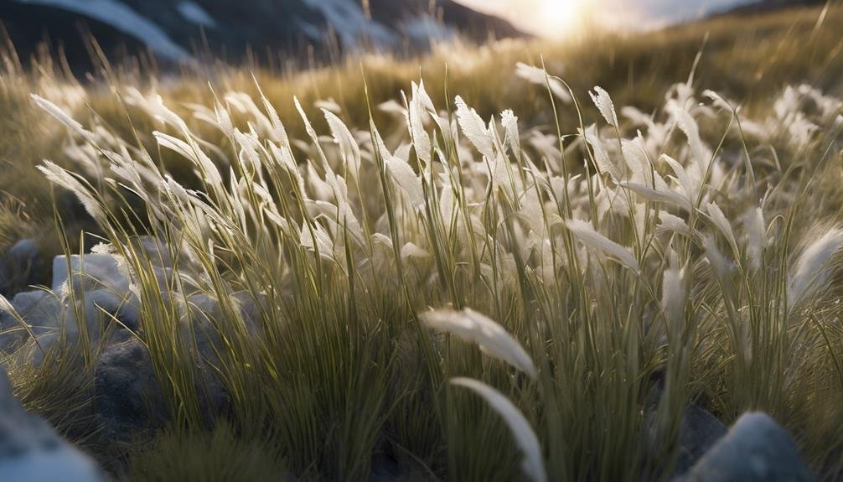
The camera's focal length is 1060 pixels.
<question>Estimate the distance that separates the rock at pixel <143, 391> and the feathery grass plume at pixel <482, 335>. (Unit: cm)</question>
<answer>Taking depth into account, the rock at pixel <143, 391> and the feathery grass plume at pixel <482, 335> are 42.8 cm apart.</answer>
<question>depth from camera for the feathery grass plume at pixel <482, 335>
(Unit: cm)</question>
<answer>Along the camera's viewing axis, the feathery grass plume at pixel <482, 335> is 63.0 cm out.</answer>
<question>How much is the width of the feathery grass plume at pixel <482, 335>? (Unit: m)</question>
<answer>Measured across, the feathery grass plume at pixel <482, 335> comes to 0.018 m.</answer>
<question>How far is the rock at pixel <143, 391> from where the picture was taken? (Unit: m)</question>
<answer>From the lens, the rock at pixel <143, 391> is about 0.940 m away.</answer>
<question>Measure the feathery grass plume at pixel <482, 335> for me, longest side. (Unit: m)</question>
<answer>Measured along its longest side, the feathery grass plume at pixel <482, 335> is about 0.077 m.</answer>
